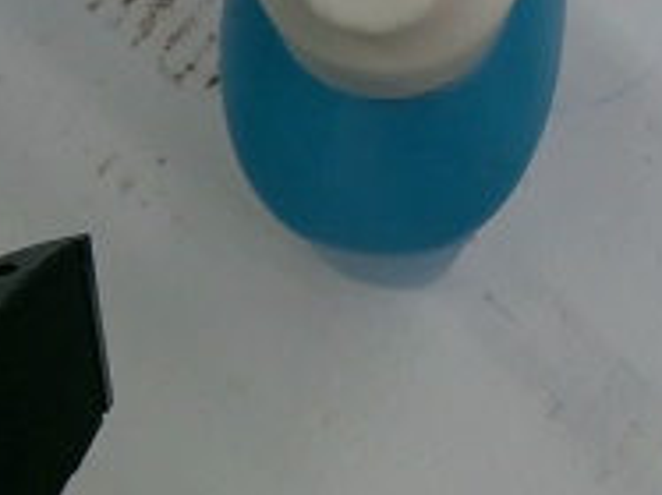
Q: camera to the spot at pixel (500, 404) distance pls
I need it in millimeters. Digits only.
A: 267
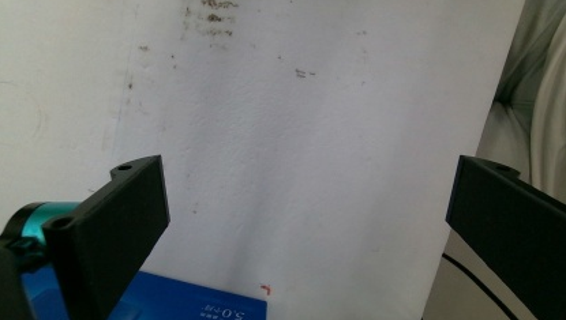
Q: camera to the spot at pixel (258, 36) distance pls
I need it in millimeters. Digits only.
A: 236
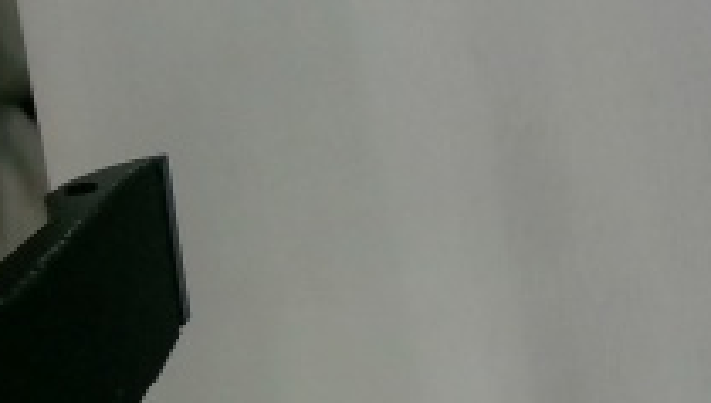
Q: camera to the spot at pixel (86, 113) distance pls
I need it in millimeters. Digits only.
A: 275
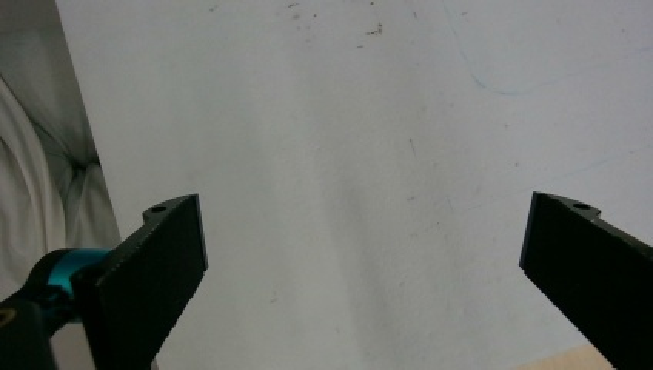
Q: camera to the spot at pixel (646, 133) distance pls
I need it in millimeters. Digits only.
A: 259
